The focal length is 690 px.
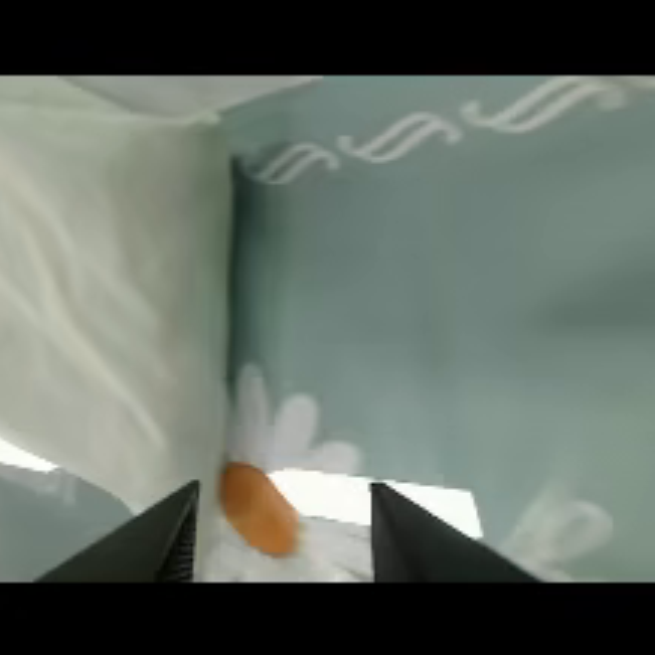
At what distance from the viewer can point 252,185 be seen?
0.211 m

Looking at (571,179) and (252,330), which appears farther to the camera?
(252,330)

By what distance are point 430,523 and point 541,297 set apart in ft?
0.195

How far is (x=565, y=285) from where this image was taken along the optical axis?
0.164 metres

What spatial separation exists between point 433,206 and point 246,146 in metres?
0.063

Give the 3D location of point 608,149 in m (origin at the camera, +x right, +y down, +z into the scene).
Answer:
(0.058, -0.037, 0.151)

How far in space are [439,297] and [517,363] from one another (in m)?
0.026

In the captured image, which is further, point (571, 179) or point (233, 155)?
point (233, 155)

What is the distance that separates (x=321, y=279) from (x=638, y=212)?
87 millimetres

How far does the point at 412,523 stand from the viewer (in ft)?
0.529

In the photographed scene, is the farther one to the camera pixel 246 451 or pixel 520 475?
pixel 246 451

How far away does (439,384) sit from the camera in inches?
7.59

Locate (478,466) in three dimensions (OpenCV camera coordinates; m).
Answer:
(0.042, 0.039, 0.193)

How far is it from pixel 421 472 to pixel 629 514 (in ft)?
0.188

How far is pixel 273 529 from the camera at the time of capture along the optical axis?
0.835 ft

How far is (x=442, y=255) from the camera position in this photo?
180 millimetres

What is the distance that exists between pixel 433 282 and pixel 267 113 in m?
0.068

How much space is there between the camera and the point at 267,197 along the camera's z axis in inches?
8.23

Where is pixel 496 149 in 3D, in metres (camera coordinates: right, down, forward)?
(0.039, -0.041, 0.165)

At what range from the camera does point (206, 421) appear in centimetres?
25.2

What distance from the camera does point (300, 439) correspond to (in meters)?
0.234
